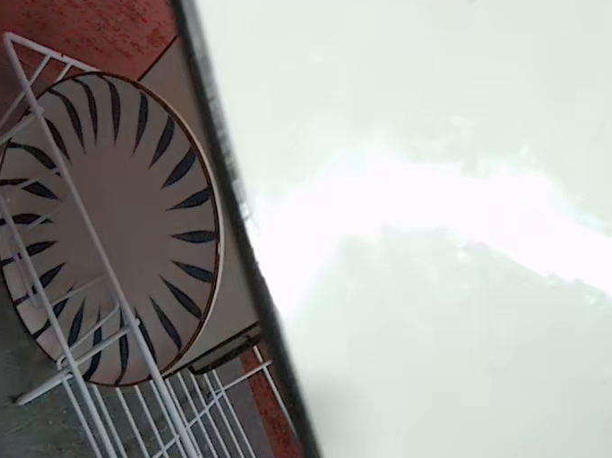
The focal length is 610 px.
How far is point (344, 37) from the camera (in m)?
0.108
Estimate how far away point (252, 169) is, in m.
0.104
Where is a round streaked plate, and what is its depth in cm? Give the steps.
Location: (141, 172)
Edges: (98, 72), (117, 384)
Size in the image = √((117 - 98)² + (384 - 72)²) = 313 px
Real size ≈ 20.3 cm
Distance = focal length × real size / size in the image = 610 × 20.3 / 313 = 39.6 cm
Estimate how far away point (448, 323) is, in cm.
12.9
